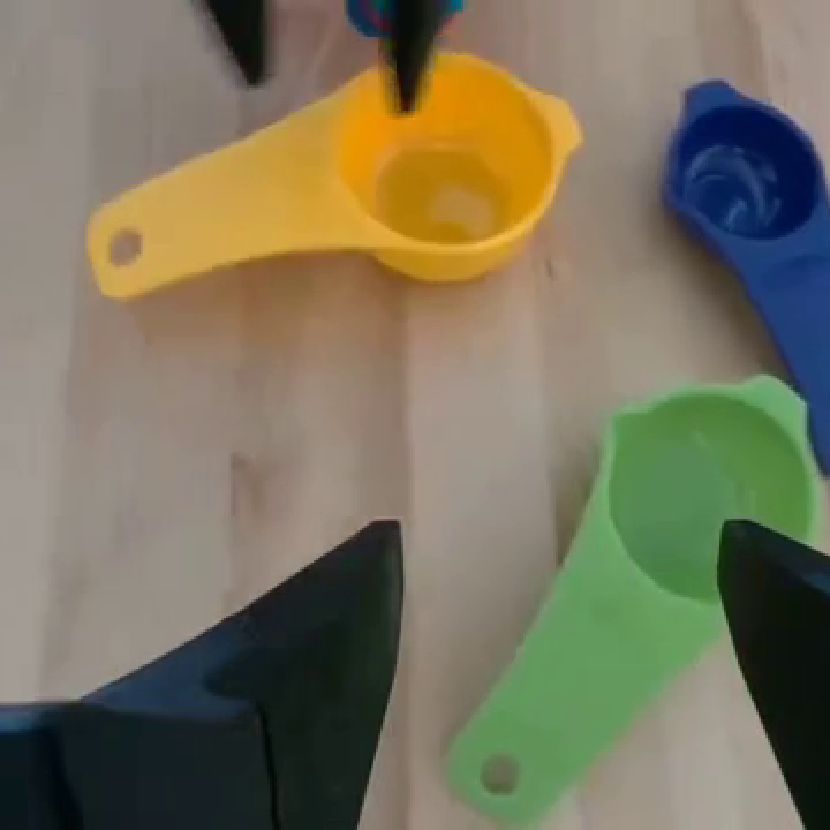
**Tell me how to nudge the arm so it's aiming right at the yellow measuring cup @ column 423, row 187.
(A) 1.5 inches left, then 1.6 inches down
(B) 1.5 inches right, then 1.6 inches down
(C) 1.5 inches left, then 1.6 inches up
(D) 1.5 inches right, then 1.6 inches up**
(C) 1.5 inches left, then 1.6 inches up

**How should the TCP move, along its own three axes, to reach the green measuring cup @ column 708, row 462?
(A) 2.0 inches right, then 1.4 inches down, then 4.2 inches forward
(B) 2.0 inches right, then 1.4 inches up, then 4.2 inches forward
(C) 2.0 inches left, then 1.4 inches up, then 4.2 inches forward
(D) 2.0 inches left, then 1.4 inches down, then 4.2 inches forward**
(A) 2.0 inches right, then 1.4 inches down, then 4.2 inches forward

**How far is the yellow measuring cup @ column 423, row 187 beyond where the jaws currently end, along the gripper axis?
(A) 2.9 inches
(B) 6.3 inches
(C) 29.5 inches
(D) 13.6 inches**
(B) 6.3 inches

